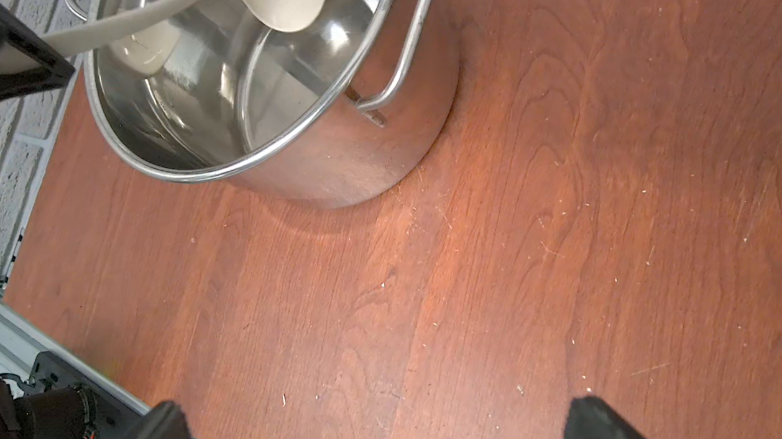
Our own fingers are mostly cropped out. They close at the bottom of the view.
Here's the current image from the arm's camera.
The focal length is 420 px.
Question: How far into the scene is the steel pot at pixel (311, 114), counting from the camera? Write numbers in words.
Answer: twenty-three centimetres

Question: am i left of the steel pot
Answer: no

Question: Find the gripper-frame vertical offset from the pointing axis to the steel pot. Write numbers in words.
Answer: up: two centimetres

